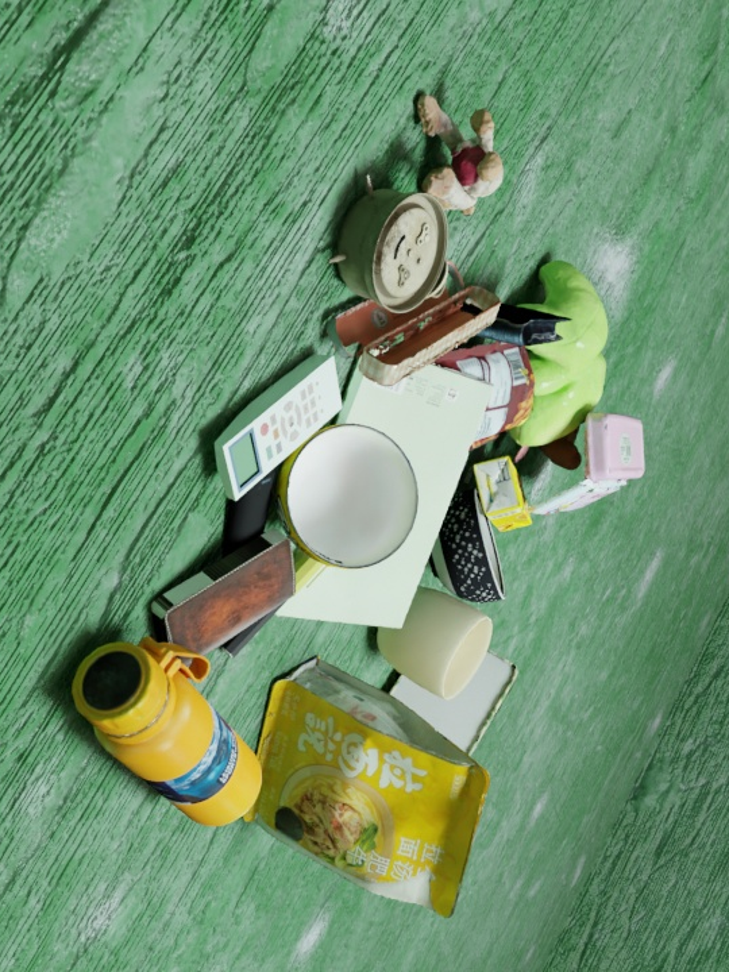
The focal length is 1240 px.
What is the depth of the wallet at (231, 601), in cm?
96.7
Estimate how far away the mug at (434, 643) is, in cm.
129.6
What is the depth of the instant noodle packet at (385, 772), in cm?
114.2
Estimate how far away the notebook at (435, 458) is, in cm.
111.6
